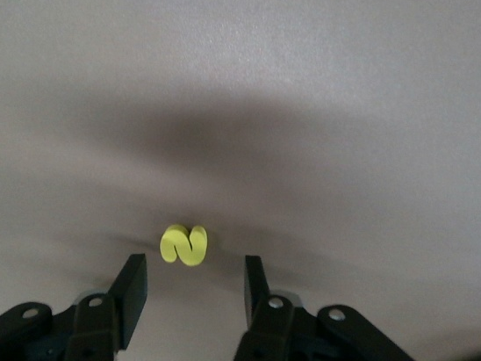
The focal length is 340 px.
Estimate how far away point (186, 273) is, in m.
0.189
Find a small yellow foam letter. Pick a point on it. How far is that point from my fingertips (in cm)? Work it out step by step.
Where the fingertips would meet: pixel (197, 275), depth ≈ 16.4 cm
Small yellow foam letter: pixel (191, 246), depth ≈ 17.8 cm
Ahead = object depth - fingertip depth = 17.8 - 16.4 = 1.4 cm
Right of the fingertips ≈ -0.4 cm
Down from the fingertips ≈ -1.0 cm
Distance = √(ahead² + right² + down²) = √(1.4² + (-0.4)² + (-1.0)²) = 1.8 cm
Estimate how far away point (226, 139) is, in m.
0.173
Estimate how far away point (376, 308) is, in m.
0.186
